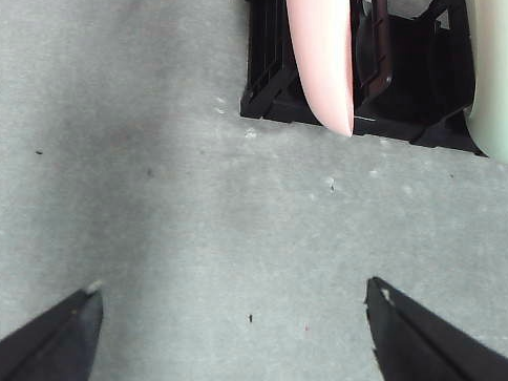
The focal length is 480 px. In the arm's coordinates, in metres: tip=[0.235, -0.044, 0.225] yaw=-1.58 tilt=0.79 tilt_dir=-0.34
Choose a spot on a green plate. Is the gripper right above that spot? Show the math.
Green plate: at (501, 33)
Where the gripper would land: (139, 339)
Error right in the image ≈ 0.180 m
Error up in the image ≈ 0.167 m
Image right, in the arm's axes = (cos(yaw), sin(yaw)) = (cos(-1.58), sin(-1.58)) = (-0.009, -1.000)
Image up, in the arm's axes = (-sin(yaw), cos(yaw)) = (1.000, -0.009)
Move = error right * image right + error up * image up = 0.180 * (-0.009, -1.000) + 0.167 * (1.000, -0.009) = (0.165, -0.182) m
New position = tip + move = (0.235, -0.044) + (0.165, -0.182) = (0.400, -0.226) m
Length of the move = sqrt(0.165^2 + (-0.182)^2) = 0.246 m
Lined up (within 0.02 m)? 0.246 >= 0.02, so no
